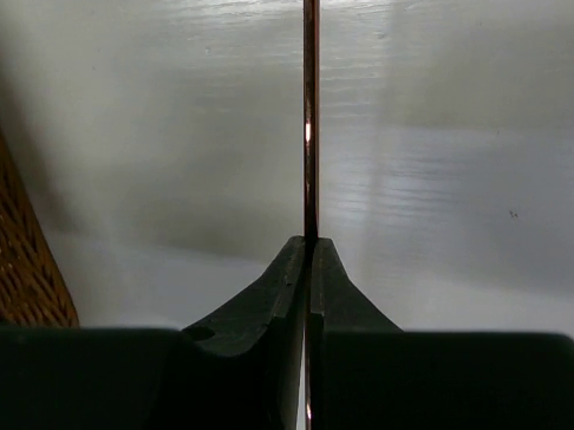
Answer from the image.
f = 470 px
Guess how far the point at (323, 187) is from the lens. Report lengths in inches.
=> ~8.0 in
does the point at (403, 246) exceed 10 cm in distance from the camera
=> Yes
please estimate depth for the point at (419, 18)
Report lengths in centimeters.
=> ~15.5 cm
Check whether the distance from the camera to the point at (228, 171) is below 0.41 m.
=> Yes
